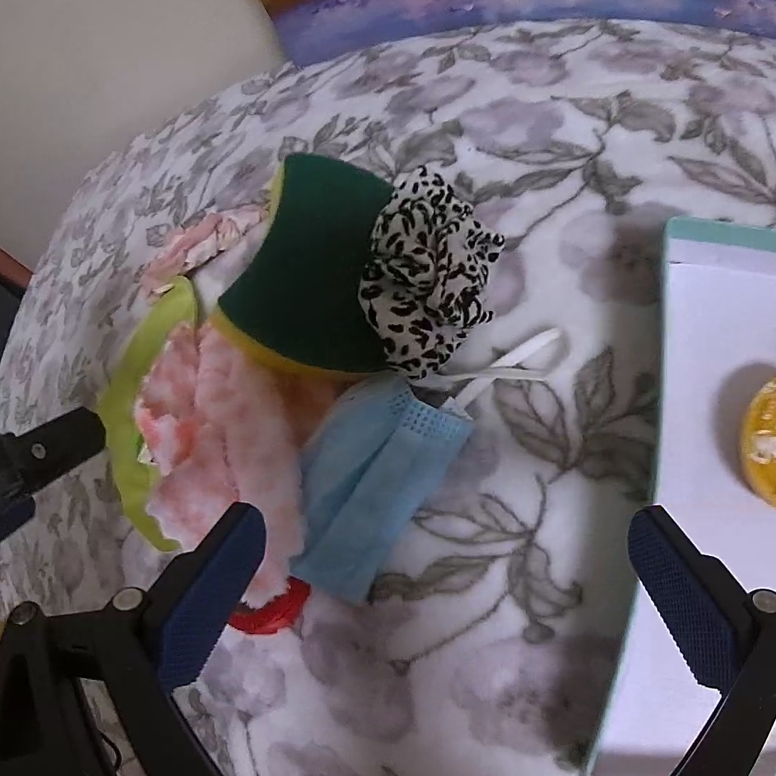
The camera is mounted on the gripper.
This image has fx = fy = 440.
- What's the z-distance of the blue face mask located at (381, 450) from the camera?
- ~15.5 centimetres
- The blue face mask located at (381, 450): how wide?
- ~5.0 centimetres
